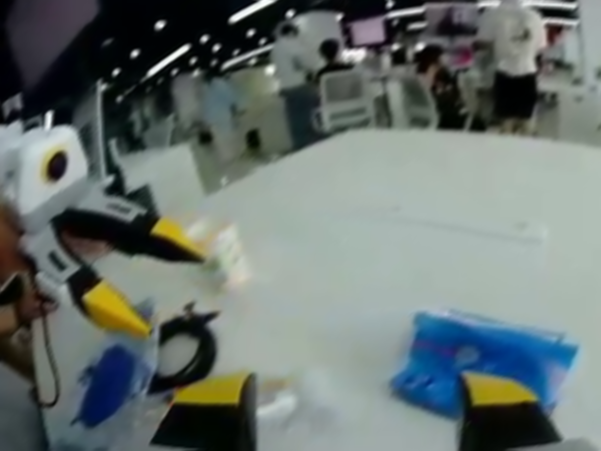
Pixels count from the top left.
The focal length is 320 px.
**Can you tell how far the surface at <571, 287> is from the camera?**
0.8 feet

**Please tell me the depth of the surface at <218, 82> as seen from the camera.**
15.5 feet

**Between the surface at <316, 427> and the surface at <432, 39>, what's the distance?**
11.4 feet

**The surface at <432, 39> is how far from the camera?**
8.8 feet

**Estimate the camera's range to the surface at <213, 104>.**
16.0 feet

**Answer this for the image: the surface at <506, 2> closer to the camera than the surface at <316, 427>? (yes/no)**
no

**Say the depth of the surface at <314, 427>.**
0.7 feet

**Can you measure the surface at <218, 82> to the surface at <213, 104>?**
1.2 feet

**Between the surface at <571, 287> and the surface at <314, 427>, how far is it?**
1.0 feet

